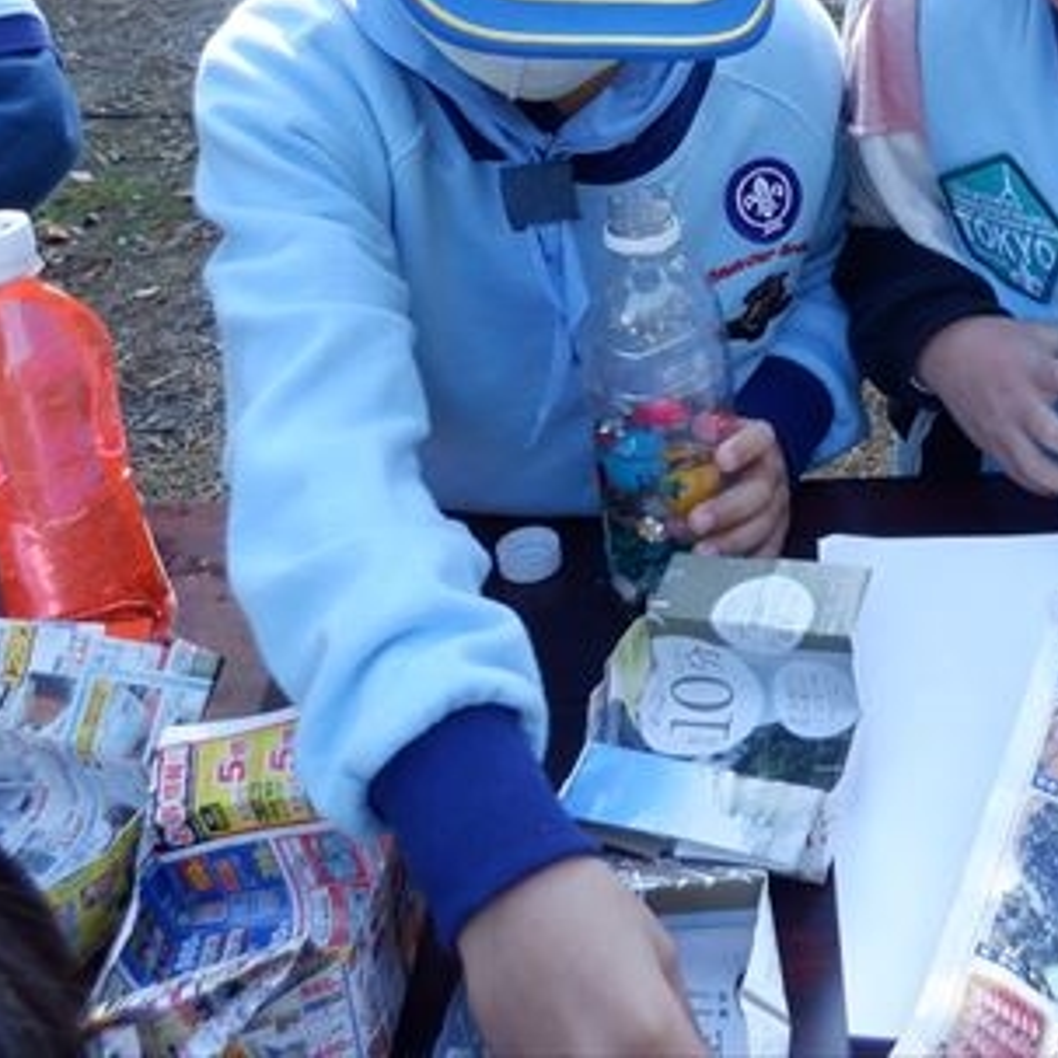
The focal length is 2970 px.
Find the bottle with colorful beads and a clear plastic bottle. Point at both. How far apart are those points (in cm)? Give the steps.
Bottle with colorful beads: at (651, 389), depth ≈ 128.1 cm
Clear plastic bottle: at (47, 438), depth ≈ 127.8 cm
Gap in the image plane ≈ 26.1 cm
Depth gap = 128.1 - 127.8 = 0.3 cm
Distance = sqrt(gap in the image plane^2 + depth gap^2) = sqrt(26.1^2 + 0.3^2) = 26.1 cm
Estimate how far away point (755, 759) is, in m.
1.114
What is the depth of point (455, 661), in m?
1.055
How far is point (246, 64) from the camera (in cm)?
122.7
